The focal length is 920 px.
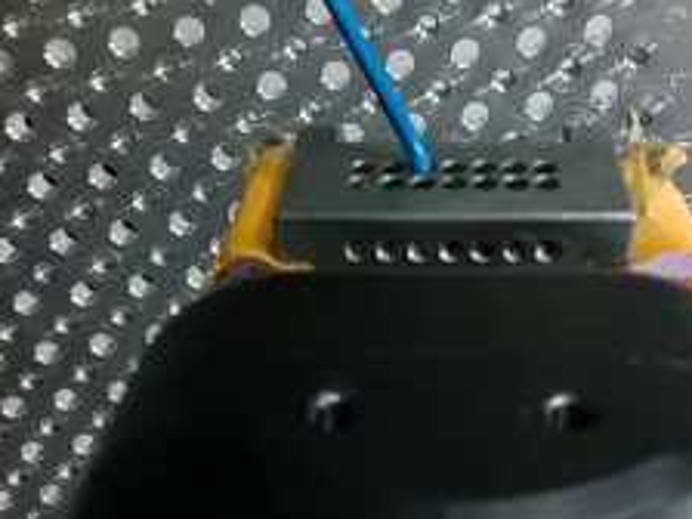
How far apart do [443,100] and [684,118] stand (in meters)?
0.075

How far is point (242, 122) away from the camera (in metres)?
0.293

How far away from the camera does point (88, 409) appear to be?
0.347 m

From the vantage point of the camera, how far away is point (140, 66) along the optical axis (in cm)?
28.6

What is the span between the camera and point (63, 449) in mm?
356

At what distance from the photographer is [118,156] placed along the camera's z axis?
300mm

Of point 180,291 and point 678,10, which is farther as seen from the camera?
point 180,291

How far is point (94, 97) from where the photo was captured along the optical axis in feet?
0.958

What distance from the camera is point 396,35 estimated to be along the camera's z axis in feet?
0.901

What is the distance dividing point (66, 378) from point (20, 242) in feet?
0.177

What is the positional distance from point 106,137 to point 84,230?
34 millimetres

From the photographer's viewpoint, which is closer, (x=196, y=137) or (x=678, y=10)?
(x=678, y=10)

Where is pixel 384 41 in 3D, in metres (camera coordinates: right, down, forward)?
(0.012, -0.065, 0.276)

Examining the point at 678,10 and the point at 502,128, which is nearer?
the point at 678,10

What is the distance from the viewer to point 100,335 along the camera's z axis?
33.4cm

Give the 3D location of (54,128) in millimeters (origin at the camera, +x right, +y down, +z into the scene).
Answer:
(-91, -41, 298)
